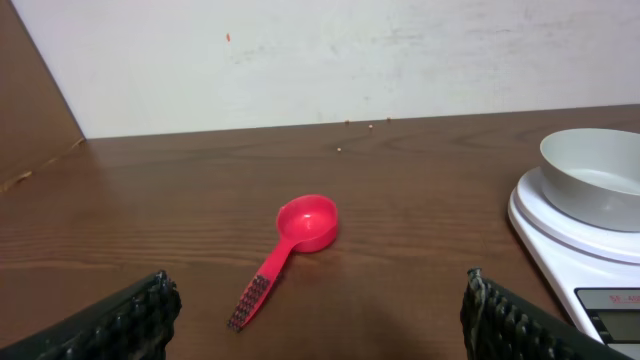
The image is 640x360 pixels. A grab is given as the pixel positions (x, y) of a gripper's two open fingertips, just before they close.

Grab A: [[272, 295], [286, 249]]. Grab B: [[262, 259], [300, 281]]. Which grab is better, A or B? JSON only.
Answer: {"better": "B", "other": "too_narrow"}

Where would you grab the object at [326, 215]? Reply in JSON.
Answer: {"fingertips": [[268, 244], [351, 230]]}

